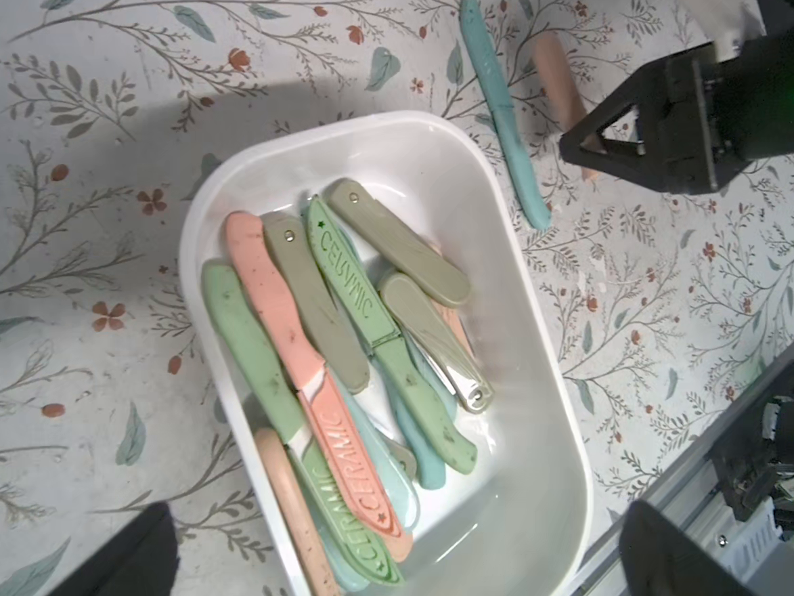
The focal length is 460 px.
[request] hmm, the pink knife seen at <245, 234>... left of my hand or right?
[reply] left
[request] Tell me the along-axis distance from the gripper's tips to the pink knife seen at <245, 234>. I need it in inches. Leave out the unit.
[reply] 5.8
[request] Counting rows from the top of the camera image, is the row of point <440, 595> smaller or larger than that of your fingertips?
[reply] larger
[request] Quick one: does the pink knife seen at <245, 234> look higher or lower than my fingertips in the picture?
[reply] higher
